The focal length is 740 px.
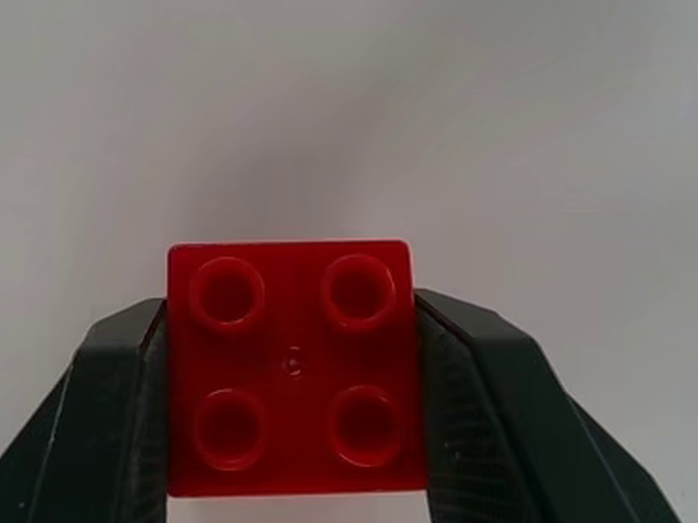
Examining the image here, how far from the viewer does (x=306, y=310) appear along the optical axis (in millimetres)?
91

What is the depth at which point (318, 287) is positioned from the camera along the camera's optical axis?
9.1 cm

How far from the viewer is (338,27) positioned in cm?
15.0

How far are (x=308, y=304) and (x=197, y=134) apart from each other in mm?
62

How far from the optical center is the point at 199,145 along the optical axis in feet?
0.46

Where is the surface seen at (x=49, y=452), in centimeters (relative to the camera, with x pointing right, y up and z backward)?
(-2.6, -1.7, -6.3)

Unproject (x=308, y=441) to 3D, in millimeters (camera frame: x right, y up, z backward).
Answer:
(-5, -21, -88)

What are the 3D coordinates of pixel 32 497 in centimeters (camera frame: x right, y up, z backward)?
(-2.6, -2.0, -6.0)

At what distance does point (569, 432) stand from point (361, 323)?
2.9 centimetres

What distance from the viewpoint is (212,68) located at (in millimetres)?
143

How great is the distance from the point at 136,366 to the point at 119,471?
12 millimetres

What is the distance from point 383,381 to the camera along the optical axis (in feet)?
0.30

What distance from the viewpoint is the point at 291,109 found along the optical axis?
5.68 inches

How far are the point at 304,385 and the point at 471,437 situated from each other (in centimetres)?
2.3

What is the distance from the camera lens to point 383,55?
150 mm

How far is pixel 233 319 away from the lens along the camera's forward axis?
8.9 cm

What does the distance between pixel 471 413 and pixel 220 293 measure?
0.03 metres
